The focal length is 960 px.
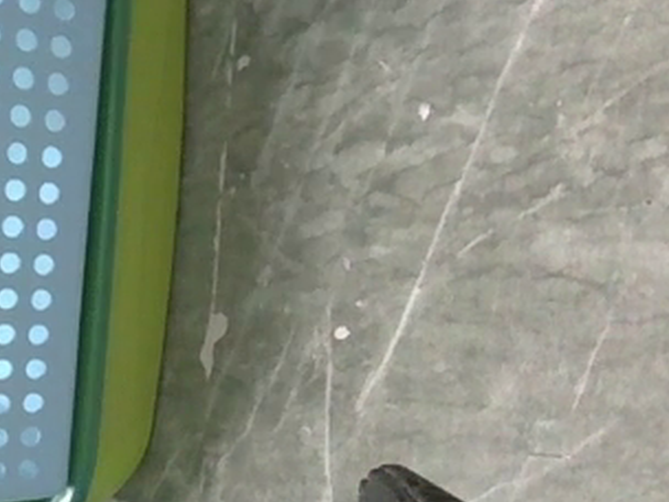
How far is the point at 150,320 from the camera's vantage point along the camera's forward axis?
1.547 ft

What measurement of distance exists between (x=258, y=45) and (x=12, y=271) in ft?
0.53

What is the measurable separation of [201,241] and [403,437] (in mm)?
152

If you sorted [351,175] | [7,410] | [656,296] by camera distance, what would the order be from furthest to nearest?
[351,175], [7,410], [656,296]

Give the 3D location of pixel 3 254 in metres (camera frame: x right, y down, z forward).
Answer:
(-0.134, 0.000, 0.373)

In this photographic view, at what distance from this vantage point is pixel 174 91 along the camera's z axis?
0.48 meters

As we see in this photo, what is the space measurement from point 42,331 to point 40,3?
13.2 centimetres

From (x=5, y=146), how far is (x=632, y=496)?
258mm

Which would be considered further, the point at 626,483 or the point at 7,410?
the point at 7,410

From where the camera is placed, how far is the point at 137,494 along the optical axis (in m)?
0.50

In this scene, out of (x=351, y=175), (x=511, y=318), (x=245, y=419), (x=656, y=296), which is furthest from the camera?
(x=245, y=419)

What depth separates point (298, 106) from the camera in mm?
438

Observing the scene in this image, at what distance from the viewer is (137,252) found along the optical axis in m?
0.45

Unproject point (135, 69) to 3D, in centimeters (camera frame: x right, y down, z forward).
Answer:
(-9.2, -8.3, 44.1)

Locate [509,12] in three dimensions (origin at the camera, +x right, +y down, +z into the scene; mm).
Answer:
(59, -84, 370)

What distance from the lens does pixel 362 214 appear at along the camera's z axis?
40.8cm

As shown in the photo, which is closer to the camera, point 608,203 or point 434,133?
point 608,203

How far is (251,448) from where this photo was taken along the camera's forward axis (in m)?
0.44

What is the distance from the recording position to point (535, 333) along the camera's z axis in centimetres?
35.2

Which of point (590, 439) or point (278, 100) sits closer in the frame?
point (590, 439)

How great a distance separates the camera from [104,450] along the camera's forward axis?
444mm

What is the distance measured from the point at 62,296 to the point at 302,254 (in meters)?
0.11

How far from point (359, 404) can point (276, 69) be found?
15.7 centimetres
